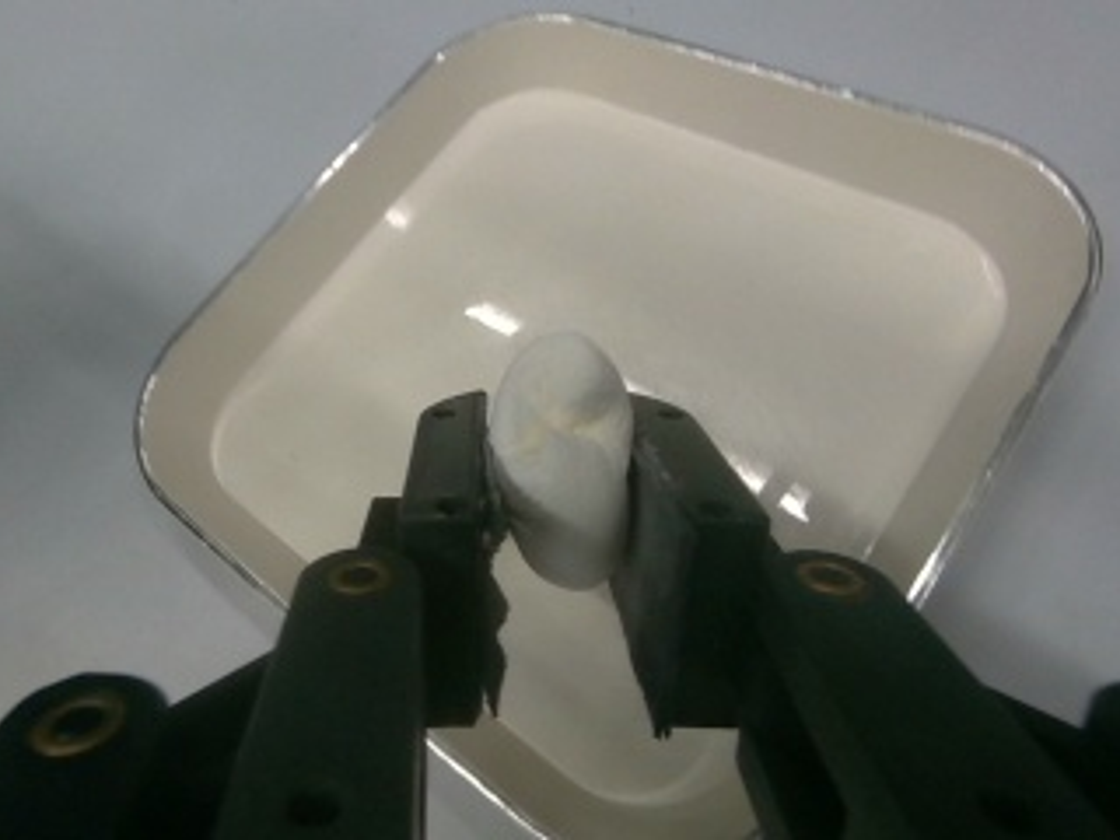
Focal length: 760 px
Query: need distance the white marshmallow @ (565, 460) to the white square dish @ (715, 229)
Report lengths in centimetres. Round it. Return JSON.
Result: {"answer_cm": 11}
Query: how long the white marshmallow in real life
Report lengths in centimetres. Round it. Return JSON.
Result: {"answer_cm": 3}
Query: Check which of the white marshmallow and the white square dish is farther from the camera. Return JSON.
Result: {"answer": "white square dish"}
